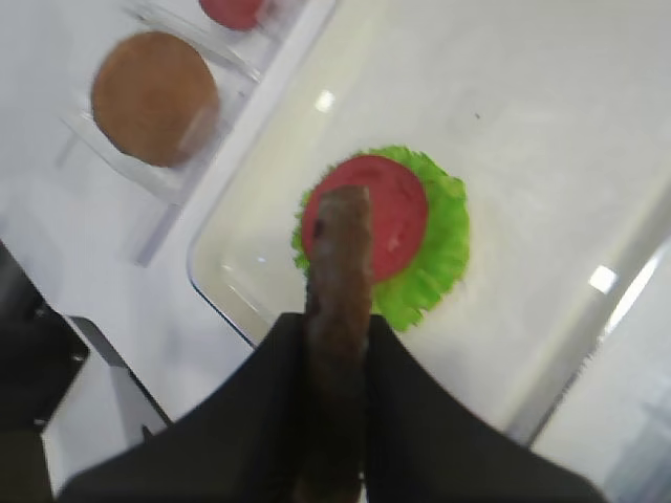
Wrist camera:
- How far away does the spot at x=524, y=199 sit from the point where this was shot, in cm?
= 30
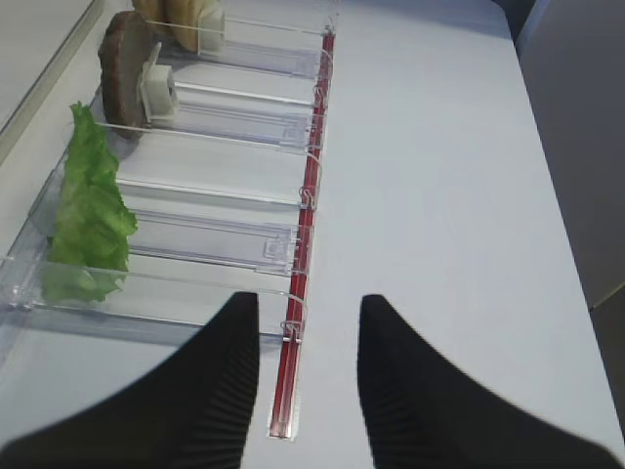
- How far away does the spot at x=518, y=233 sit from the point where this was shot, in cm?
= 37
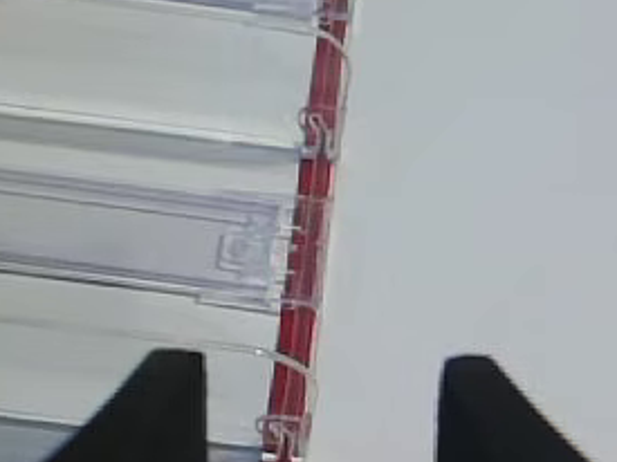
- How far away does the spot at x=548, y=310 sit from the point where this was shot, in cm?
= 33
